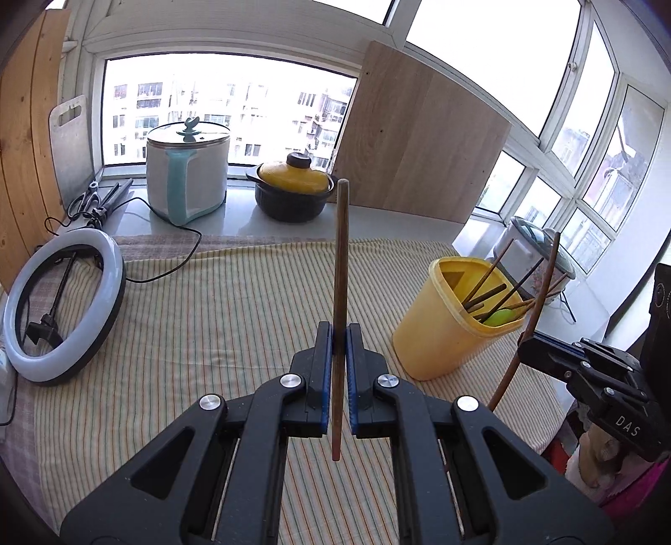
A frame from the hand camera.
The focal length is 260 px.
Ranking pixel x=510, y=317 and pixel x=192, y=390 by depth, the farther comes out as pixel x=510, y=317.
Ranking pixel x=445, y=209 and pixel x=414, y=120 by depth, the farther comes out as pixel x=445, y=209.
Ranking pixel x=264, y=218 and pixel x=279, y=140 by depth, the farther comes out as pixel x=279, y=140.
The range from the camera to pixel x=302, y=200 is 46.7 cm.
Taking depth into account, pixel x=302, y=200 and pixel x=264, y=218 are 9.0 cm apart.
